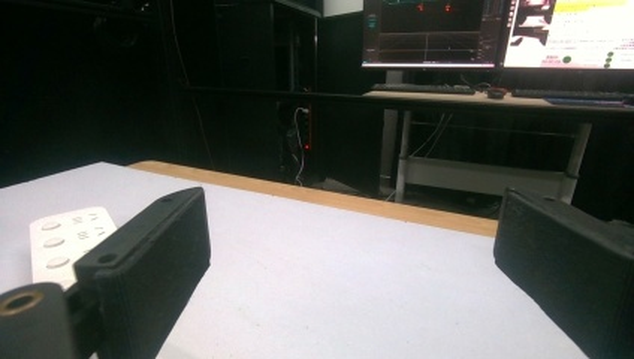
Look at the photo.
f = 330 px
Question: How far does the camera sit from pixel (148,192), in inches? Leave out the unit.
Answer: 20.3

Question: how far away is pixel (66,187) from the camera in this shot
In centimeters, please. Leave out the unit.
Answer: 52.9

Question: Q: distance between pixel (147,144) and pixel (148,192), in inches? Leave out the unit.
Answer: 47.8

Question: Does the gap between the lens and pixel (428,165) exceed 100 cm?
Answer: Yes

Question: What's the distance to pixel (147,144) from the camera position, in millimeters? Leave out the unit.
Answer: 1578

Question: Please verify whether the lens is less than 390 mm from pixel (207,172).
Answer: No

